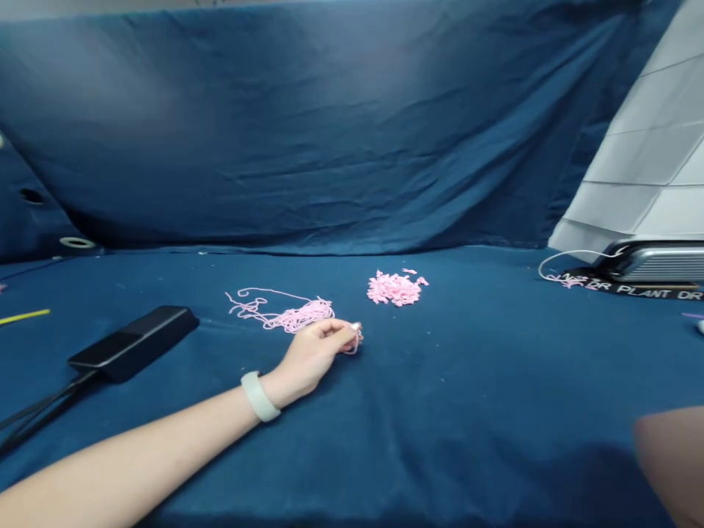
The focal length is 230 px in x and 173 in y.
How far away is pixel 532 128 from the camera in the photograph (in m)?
0.52

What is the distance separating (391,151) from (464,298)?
0.48 m

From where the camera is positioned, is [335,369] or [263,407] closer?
[263,407]

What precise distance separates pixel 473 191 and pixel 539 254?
0.33 m

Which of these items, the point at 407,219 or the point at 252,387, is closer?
the point at 252,387

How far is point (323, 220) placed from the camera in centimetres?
68.1

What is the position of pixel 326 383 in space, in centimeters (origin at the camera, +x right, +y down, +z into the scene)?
(-3.0, 19.1, 27.9)

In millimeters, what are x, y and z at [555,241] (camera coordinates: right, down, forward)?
(622, -92, 688)

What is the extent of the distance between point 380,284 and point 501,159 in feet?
1.67

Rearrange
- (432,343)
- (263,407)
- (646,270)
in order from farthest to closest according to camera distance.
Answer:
(646,270) > (432,343) > (263,407)

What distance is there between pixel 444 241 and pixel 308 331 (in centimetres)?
57.1

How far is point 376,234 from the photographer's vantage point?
2.229ft

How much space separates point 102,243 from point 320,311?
2.768ft

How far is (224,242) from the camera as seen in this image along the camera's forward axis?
761mm

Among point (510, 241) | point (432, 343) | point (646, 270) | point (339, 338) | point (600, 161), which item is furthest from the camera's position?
point (510, 241)

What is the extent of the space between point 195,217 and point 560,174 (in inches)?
38.99

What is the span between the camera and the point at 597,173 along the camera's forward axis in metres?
0.53

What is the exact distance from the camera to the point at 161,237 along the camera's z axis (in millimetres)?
729

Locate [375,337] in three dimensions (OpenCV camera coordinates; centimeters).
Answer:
(3.7, 15.0, 35.6)

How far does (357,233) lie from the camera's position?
694mm

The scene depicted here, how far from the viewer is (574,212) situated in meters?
0.62

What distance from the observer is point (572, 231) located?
631 millimetres

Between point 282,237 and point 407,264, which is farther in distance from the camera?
point 282,237
